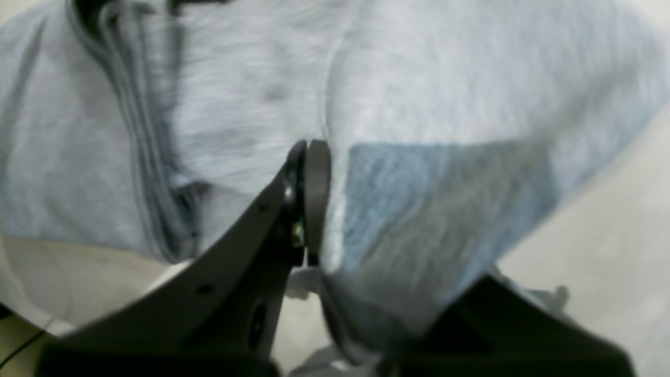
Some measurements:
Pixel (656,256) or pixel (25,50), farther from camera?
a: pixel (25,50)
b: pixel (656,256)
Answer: a
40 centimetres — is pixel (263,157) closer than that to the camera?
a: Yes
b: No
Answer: a
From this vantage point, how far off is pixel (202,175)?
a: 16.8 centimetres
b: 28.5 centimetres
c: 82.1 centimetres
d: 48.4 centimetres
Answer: a
